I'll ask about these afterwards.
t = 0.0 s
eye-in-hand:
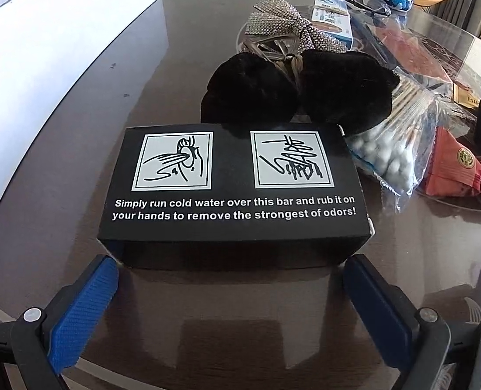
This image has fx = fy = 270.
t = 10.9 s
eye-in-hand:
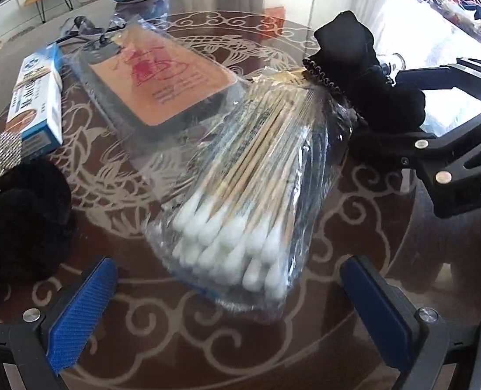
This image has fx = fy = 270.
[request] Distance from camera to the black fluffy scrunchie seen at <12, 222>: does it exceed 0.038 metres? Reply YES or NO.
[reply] YES
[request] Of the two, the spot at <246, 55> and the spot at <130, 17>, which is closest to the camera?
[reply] The spot at <246, 55>
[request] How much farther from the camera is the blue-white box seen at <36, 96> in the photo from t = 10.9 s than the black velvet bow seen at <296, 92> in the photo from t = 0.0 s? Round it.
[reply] 0.03 metres
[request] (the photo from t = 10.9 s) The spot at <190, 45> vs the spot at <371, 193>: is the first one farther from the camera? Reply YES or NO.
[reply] YES
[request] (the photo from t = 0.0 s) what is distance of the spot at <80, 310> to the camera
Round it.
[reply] Around 0.07 metres
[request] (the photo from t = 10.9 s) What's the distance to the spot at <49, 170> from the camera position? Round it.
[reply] Around 0.11 metres
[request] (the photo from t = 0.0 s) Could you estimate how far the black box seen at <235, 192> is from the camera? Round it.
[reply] Around 0.09 metres
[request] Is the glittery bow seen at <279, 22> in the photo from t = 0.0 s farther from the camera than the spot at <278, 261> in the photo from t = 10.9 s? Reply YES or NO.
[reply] YES
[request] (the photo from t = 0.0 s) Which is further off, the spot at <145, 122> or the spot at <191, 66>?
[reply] The spot at <191, 66>
